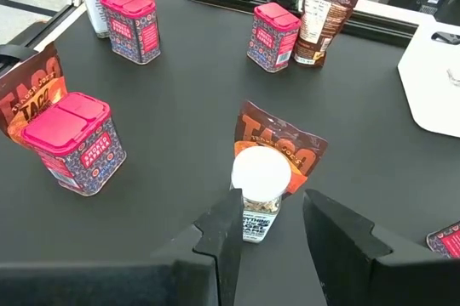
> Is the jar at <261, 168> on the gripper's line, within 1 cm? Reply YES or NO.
NO
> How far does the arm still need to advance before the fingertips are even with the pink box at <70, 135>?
Roughly 12.7 cm ahead of the tips.
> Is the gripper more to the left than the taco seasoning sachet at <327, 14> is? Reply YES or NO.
YES
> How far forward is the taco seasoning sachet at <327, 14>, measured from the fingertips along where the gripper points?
36.4 cm.
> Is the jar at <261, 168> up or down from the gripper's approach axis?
Move the gripper down.
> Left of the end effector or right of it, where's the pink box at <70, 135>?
Should be left.
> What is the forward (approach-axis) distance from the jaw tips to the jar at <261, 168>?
Approx. 9.7 cm.
